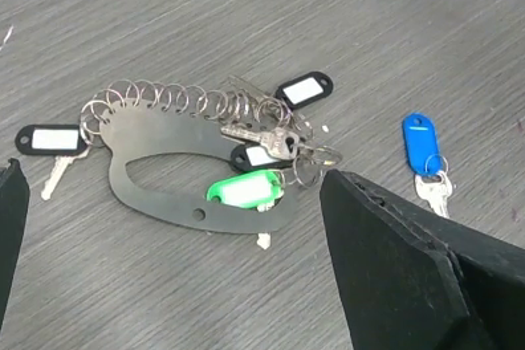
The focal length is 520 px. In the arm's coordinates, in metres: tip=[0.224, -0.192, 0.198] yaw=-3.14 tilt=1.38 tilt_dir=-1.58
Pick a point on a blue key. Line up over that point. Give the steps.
Blue key: at (424, 158)
Spot straight below the gripper: (157, 299)
Gap right in the picture ≈ 0.183 m
Gap up in the picture ≈ 0.094 m
Picture right, in the arm's axes = (cos(yaw), sin(yaw)) = (cos(-3.14), sin(-3.14)) = (-1.000, -0.002)
Picture up, in the arm's axes = (-sin(yaw), cos(yaw)) = (0.002, -1.000)
Move = gap right · picture right + gap up · picture up = 0.183 · (-1.000, -0.002) + 0.094 · (0.002, -1.000) = (-0.183, -0.094) m
Goal = tip + move = (0.224, -0.192) + (-0.183, -0.094) = (0.041, -0.286) m
Length of the move = √((-0.183)² + (-0.094)²) = 0.206 m
Already lined up (within 0.02 m)? 0.206 ≥ 0.02, so no
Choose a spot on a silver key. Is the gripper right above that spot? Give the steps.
Silver key: at (434, 191)
Spot straight below the gripper: (157, 299)
Gap right in the picture ≈ 0.186 m
Gap up in the picture ≈ 0.072 m
Picture right, in the arm's axes = (cos(yaw), sin(yaw)) = (cos(-3.14), sin(-3.14)) = (-1.000, -0.002)
Picture up, in the arm's axes = (-sin(yaw), cos(yaw)) = (0.002, -1.000)
Move = gap right · picture right + gap up · picture up = 0.186 · (-1.000, -0.002) + 0.072 · (0.002, -1.000) = (-0.186, -0.072) m
Goal = tip + move = (0.224, -0.192) + (-0.186, -0.072) = (0.038, -0.264) m
Length of the move = √((-0.186)² + (-0.072)²) = 0.199 m
Lined up (within 0.02 m)? 0.199 ≥ 0.02, so no
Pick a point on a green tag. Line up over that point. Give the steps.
Green tag: at (255, 190)
Spot straight below the gripper: (157, 299)
Gap right in the picture ≈ 0.061 m
Gap up in the picture ≈ 0.067 m
Picture right, in the arm's axes = (cos(yaw), sin(yaw)) = (cos(-3.14), sin(-3.14)) = (-1.000, -0.002)
Picture up, in the arm's axes = (-sin(yaw), cos(yaw)) = (0.002, -1.000)
Move = gap right · picture right + gap up · picture up = 0.061 · (-1.000, -0.002) + 0.067 · (0.002, -1.000) = (-0.061, -0.067) m
Goal = tip + move = (0.224, -0.192) + (-0.061, -0.067) = (0.163, -0.259) m
Length of the move = √((-0.061)² + (-0.067)²) = 0.091 m
Already lined up (within 0.02 m)? 0.091 ≥ 0.02, so no
